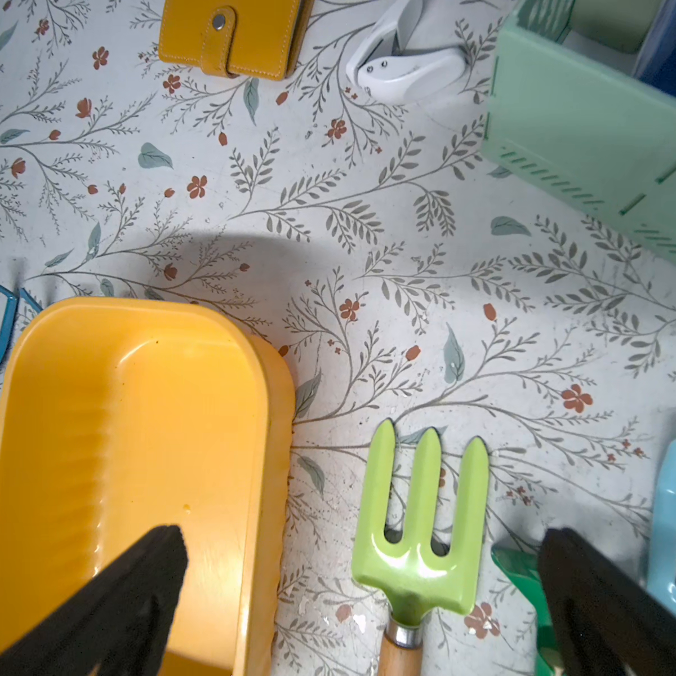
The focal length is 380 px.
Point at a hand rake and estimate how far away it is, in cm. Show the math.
Location: (425, 581)
Edge pixels: (354, 544), (479, 559)
Span in the image = √((479 − 354)² + (559 − 544)²) = 126 px
Real span ≈ 7.2 cm
Distance from the camera = focal length × real span ÷ span in the image = 380 × 7.2 ÷ 126 = 21.7 cm
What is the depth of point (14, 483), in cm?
22.0
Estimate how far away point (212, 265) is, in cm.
27.0
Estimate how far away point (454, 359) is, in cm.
23.0
